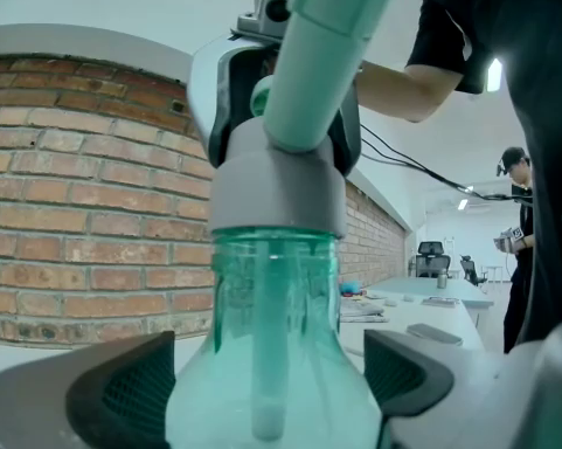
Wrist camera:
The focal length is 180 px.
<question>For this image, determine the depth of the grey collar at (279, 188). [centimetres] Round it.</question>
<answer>Seen from the camera, the grey collar at (279, 188) lies at a depth of 6 cm.</answer>
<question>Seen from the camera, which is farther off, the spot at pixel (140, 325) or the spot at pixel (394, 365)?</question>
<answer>Seen from the camera, of the spot at pixel (140, 325) and the spot at pixel (394, 365) the further one is the spot at pixel (140, 325).</answer>
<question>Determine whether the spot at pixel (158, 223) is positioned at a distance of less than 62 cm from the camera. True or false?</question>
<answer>True.</answer>
